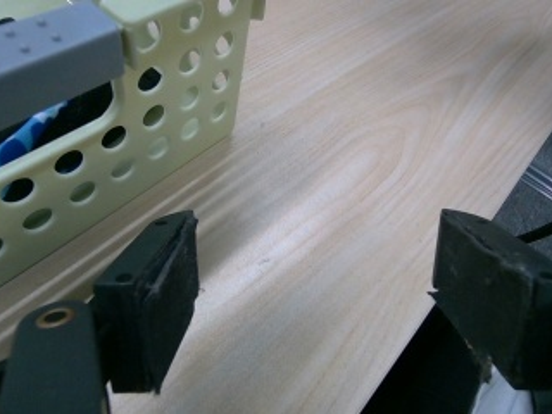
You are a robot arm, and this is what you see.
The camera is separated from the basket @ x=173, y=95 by 123 mm.
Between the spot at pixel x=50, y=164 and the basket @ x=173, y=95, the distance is 42 mm.
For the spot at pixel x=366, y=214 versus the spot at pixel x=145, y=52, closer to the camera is the spot at pixel x=145, y=52.
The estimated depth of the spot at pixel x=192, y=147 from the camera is 154 mm.
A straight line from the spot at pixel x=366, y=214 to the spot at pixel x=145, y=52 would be 106 mm long.
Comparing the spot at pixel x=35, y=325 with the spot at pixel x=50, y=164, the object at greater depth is the spot at pixel x=50, y=164.
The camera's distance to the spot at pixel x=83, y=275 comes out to 131 mm.
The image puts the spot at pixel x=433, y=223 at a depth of 165 mm.
